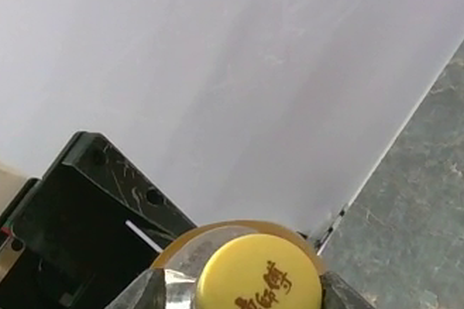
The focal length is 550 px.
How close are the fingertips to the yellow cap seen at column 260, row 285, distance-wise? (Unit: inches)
0.8 in, roughly.
